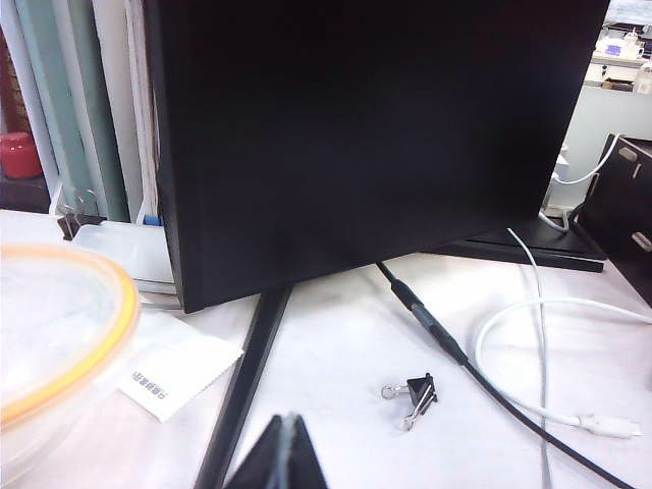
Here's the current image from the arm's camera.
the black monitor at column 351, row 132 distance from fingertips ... 0.237 m
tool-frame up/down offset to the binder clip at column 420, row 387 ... 0.147 m down
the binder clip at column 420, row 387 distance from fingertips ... 0.222 m
